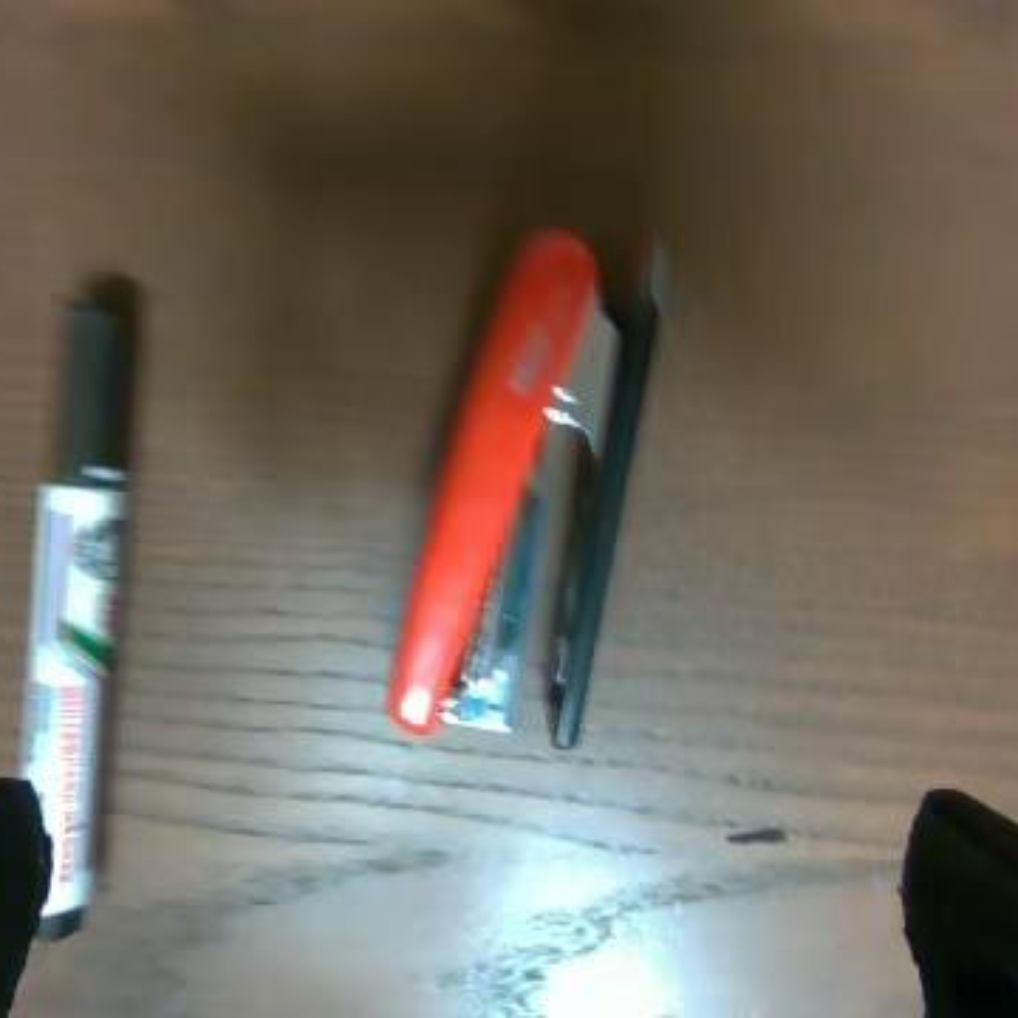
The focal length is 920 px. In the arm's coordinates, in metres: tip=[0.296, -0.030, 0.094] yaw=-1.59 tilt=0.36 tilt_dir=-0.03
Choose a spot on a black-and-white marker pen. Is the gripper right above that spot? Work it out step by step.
Black-and-white marker pen: pixel (83, 493)
Where the gripper would land: (459, 637)
Offset right in the picture ~ -0.077 m
Offset up in the picture ~ 0.028 m
Picture right, in the arm's axes = (cos(yaw), sin(yaw)) = (cos(-1.59), sin(-1.59)) = (-0.019, -1.000)
Picture up, in the arm's axes = (-sin(yaw), cos(yaw)) = (1.000, -0.019)
Move = offset right * picture right + offset up * picture up = -0.077 * (-0.019, -1.000) + 0.028 * (1.000, -0.019) = (0.029, 0.076) m
Target = tip + move = (0.296, -0.030) + (0.029, 0.076) = (0.325, 0.046) m
Length of the move = sqrt(0.029**2 + 0.076**2) = 0.081 m
Lined up (within 0.02 m)? 0.081 >= 0.02, so no
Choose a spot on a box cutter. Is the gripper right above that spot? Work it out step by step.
Box cutter: pixel (510, 581)
Where the gripper would land: (459, 637)
Offset right in the picture ~ 0.010 m
Offset up in the picture ~ 0.011 m
Picture right, in the arm's axes = (cos(yaw), sin(yaw)) = (cos(-1.59), sin(-1.59)) = (-0.019, -1.000)
Picture up, in the arm's axes = (-sin(yaw), cos(yaw)) = (1.000, -0.019)
Move = offset right * picture right + offset up * picture up = 0.010 * (-0.019, -1.000) + 0.011 * (1.000, -0.019) = (0.011, -0.010) m
Target = tip + move = (0.296, -0.030) + (0.011, -0.010) = (0.307, -0.040) m
Length of the move = sqrt(0.011**2 + (-0.010)**2) = 0.015 m
Lined up (within 0.02 m)? 0.015 < 0.02, so yes
